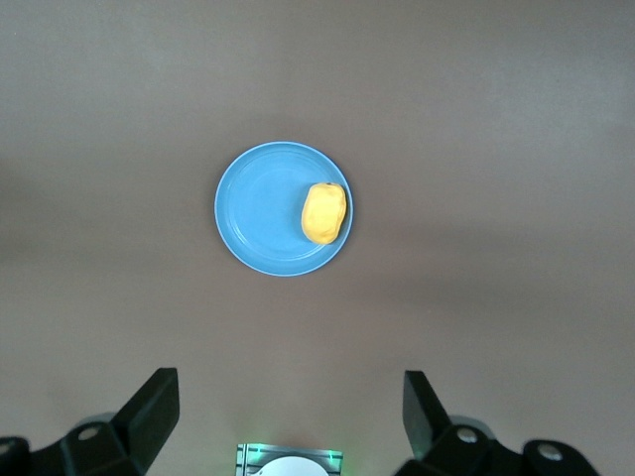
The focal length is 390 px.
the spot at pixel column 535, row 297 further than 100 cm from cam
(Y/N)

N

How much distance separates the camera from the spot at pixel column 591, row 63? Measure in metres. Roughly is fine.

0.53 m

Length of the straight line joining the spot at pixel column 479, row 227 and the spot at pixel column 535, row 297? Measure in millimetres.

159 mm

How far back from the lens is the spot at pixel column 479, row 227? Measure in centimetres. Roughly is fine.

59 cm

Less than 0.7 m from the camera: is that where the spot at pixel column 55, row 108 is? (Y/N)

Y

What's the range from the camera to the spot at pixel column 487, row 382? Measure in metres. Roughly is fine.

0.66 m

